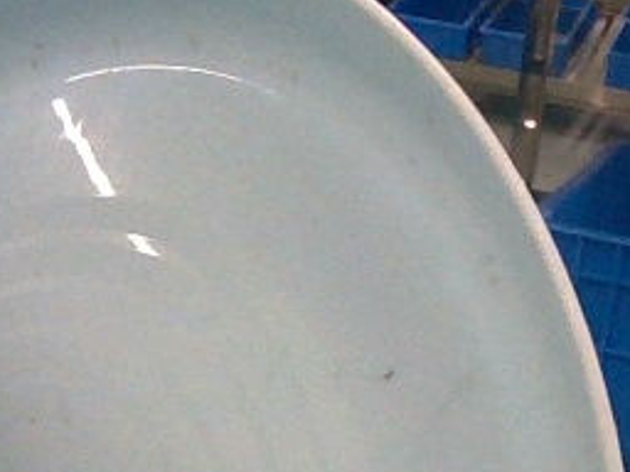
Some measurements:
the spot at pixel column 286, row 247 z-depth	12.9 cm
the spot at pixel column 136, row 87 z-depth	14.5 cm
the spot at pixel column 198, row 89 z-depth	13.9 cm
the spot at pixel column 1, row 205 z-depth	15.4 cm
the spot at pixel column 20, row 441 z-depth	14.4 cm
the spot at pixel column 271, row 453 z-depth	12.4 cm
